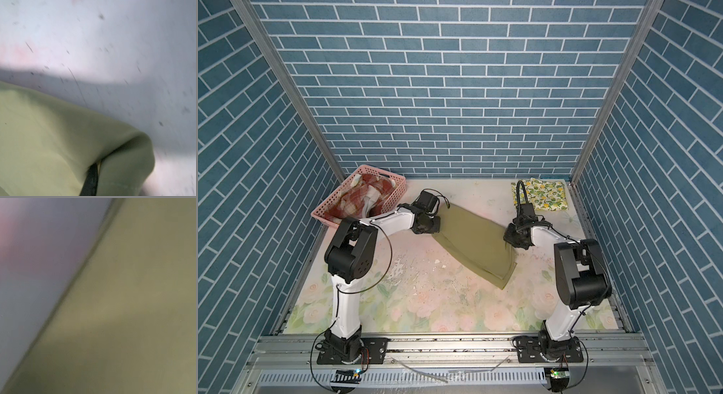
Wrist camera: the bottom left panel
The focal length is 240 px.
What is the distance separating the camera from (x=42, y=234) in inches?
3.88

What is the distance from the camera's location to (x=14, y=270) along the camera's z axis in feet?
0.308

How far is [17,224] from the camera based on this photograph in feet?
0.316

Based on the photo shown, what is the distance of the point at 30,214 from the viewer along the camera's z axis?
9.8cm

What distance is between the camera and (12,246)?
0.310ft

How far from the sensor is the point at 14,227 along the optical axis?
0.096m

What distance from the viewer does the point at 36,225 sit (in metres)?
0.098

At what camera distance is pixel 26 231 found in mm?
97

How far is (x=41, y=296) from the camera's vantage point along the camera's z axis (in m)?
0.095
